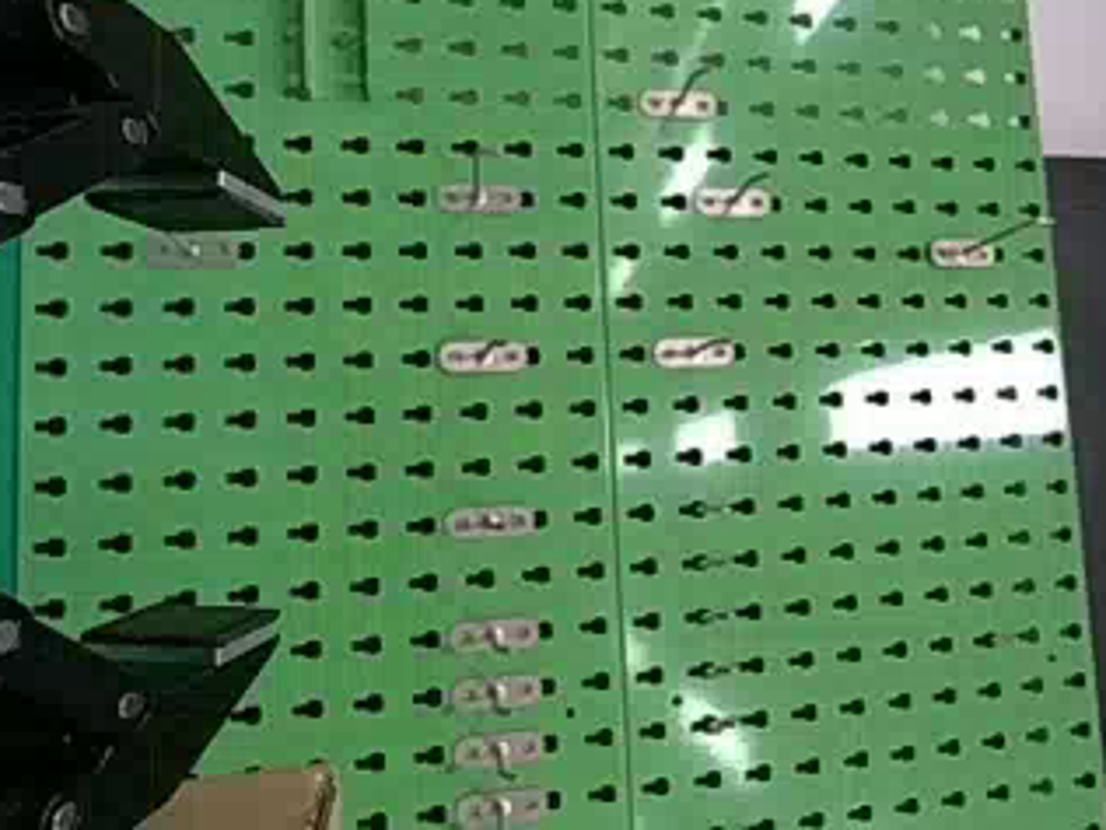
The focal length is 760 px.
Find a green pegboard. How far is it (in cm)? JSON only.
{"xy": [792, 576], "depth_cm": 81.2}
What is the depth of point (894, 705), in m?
0.828
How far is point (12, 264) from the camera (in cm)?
70.1
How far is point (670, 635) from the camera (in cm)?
78.4
